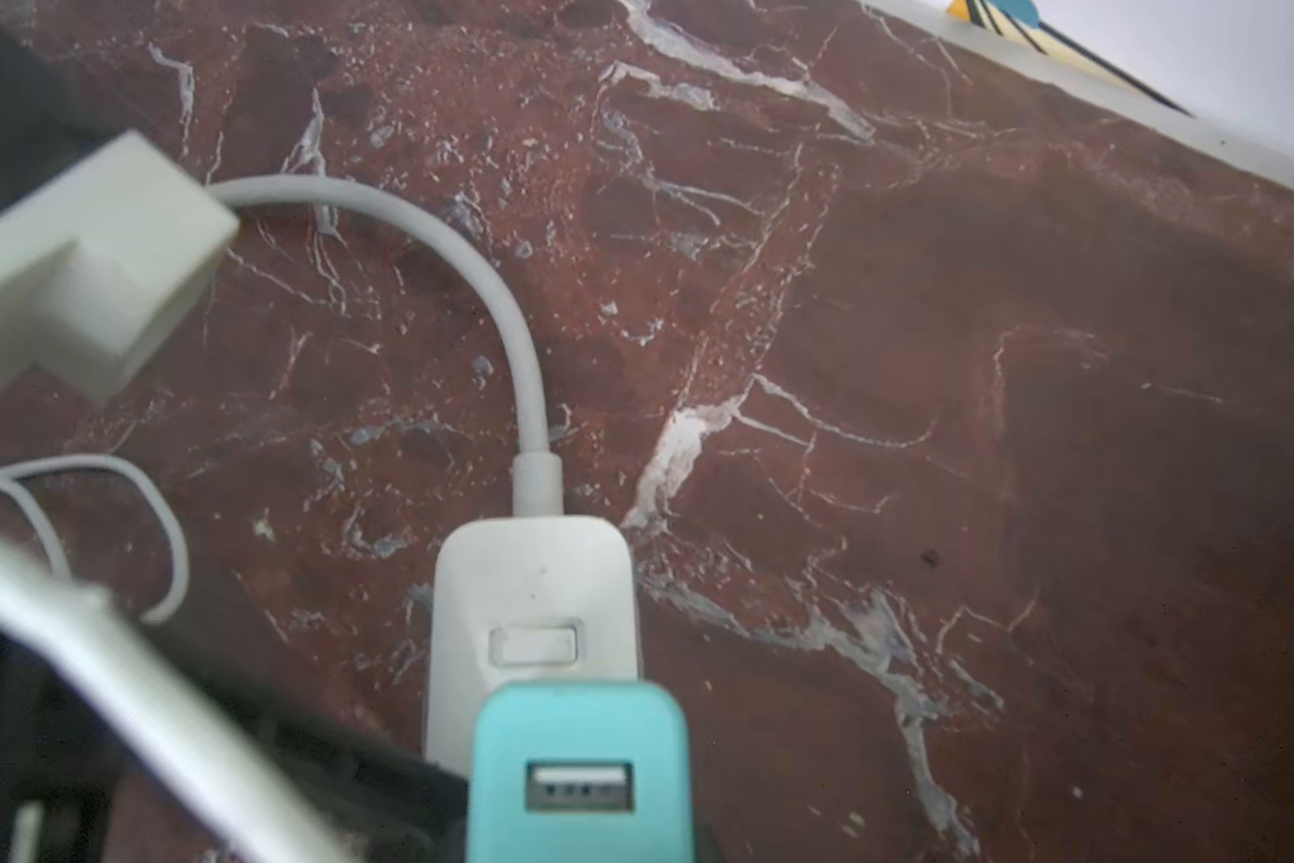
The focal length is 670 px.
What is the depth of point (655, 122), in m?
0.206
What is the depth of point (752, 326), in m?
0.180
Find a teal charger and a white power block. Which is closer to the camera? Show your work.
Teal charger: pixel (578, 788), depth ≈ 7.5 cm
White power block: pixel (538, 614), depth ≈ 12.6 cm
Compare the depths: 7.5 < 12.6
Closer to the camera: teal charger
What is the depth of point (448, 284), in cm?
19.0
